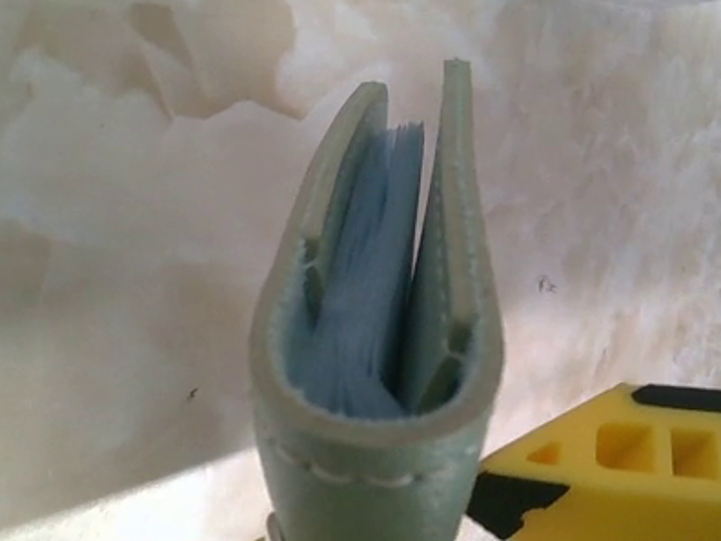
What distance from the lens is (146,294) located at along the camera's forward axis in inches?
5.59

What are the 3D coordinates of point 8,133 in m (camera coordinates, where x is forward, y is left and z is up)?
(0.118, 0.058, 0.022)

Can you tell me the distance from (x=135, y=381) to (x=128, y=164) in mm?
43

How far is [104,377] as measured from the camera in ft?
0.452

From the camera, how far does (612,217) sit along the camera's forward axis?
0.300 meters

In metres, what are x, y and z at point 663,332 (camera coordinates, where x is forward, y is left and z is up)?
(0.374, -0.159, -0.033)

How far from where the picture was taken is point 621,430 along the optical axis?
133 millimetres

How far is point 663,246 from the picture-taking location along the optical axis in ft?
1.150

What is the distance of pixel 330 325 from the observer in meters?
0.058

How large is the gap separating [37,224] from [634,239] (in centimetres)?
26.6

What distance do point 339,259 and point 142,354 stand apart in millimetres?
91

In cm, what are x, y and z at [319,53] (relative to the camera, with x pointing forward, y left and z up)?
(16.5, 0.9, 4.9)

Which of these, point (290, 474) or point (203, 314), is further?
point (203, 314)

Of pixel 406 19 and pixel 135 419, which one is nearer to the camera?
pixel 135 419

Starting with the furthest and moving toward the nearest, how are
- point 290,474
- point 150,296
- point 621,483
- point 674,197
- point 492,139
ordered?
1. point 674,197
2. point 492,139
3. point 150,296
4. point 621,483
5. point 290,474

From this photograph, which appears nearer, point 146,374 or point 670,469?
point 670,469

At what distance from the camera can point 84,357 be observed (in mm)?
134

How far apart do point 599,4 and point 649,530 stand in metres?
0.196

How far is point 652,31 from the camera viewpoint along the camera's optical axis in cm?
29.7

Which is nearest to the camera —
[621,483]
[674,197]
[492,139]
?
[621,483]

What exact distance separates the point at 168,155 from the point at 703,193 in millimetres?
324

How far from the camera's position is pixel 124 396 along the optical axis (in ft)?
0.465

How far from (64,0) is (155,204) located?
0.127ft
